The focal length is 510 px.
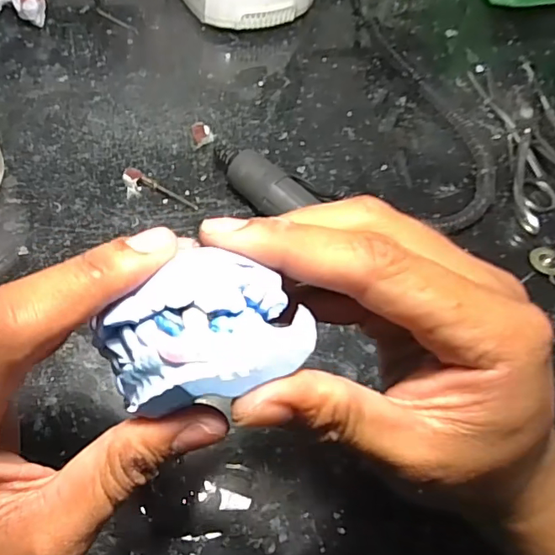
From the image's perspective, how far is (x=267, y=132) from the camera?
406 mm

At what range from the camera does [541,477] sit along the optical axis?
19.1 cm

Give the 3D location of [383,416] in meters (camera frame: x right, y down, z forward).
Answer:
(0.029, 0.042, 0.157)

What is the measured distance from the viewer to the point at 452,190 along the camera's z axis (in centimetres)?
40.2

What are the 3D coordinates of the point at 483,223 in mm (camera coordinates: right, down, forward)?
(132, -33, 390)

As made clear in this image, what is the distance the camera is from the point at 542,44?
0.523m

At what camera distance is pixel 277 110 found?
422 millimetres

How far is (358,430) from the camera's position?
0.496 ft

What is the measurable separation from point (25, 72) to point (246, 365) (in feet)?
1.242

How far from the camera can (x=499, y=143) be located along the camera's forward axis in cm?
43.6

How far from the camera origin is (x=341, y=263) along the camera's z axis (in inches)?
5.85

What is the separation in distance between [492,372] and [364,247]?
0.051 meters

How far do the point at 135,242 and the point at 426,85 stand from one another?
1.253 ft

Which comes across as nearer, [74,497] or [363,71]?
[74,497]

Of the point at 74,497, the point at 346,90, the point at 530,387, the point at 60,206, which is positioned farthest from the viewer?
the point at 346,90

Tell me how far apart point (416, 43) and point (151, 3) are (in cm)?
23.2

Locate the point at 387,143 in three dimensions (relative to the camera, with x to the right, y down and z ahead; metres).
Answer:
(0.073, -0.096, 0.421)

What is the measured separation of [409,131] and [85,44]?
0.889 ft

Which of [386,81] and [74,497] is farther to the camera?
[386,81]

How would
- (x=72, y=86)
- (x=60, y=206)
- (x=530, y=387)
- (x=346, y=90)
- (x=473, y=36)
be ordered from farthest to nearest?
(x=473, y=36) > (x=346, y=90) > (x=72, y=86) > (x=60, y=206) > (x=530, y=387)

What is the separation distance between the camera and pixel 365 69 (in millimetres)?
467

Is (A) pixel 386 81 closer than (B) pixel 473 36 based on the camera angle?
Yes

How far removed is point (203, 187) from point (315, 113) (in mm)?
118
